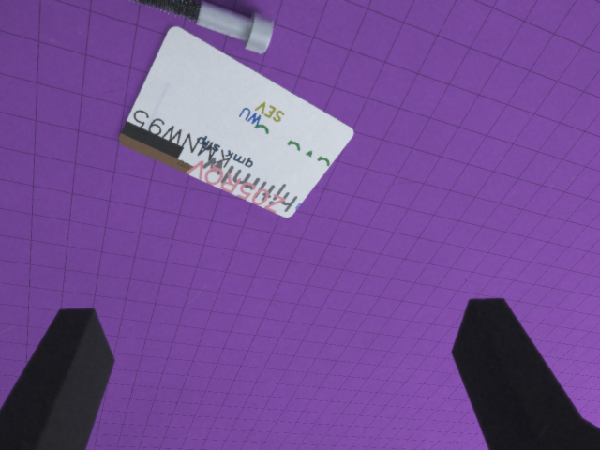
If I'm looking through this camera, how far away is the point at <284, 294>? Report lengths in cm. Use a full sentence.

Seen from the camera, the point at <284, 294> lies at a depth of 25.5 centimeters.

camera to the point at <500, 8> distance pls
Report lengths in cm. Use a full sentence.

Looking through the camera, the point at <500, 8> is about 17.6 centimeters away.

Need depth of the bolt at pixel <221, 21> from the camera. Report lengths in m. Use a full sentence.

Measured from the camera, the bolt at pixel <221, 21> is 0.152 meters away.

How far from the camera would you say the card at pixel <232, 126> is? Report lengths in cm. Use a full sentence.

Measured from the camera, the card at pixel <232, 126> is 18.6 centimeters away.

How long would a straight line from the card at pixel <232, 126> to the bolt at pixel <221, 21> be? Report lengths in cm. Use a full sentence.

Taking depth into account, the card at pixel <232, 126> and the bolt at pixel <221, 21> are 4.4 centimeters apart.

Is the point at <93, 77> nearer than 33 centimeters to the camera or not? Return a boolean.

True

